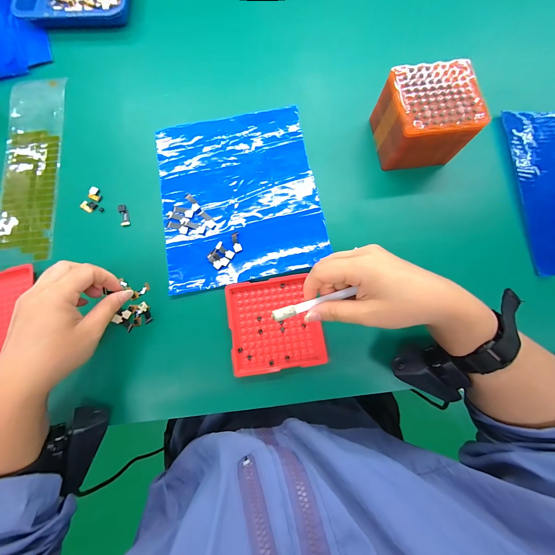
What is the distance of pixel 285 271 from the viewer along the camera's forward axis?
29.0 cm

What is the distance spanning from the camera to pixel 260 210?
1.029 feet

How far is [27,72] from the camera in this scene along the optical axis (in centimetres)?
36.5

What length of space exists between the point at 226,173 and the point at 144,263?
0.152 metres

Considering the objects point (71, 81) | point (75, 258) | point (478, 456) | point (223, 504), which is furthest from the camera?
point (71, 81)

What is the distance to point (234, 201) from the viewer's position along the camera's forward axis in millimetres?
319

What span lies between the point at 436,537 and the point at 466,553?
1.6 cm

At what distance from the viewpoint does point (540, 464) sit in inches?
7.95

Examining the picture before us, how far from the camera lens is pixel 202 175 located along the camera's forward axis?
0.328m

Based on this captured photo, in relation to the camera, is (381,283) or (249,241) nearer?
(381,283)

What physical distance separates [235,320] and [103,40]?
47.1 centimetres

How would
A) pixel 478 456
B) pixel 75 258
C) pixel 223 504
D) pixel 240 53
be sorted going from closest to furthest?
pixel 223 504 → pixel 478 456 → pixel 75 258 → pixel 240 53

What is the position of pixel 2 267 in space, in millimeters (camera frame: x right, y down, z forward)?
(-325, -12, 297)

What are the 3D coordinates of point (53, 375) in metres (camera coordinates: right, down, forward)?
(-0.178, 0.078, 0.200)

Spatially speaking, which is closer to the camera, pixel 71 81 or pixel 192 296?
pixel 192 296

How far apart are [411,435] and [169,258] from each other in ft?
1.970

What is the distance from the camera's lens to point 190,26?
423 mm

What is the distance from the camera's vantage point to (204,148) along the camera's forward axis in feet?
1.093

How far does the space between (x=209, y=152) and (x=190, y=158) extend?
1.02 inches

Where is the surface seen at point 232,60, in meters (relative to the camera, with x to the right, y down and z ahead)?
(-0.081, -0.388, 0.451)

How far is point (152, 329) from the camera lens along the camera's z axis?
28.5 cm

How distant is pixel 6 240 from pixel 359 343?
0.449 m

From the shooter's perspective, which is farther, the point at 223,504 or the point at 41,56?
the point at 41,56
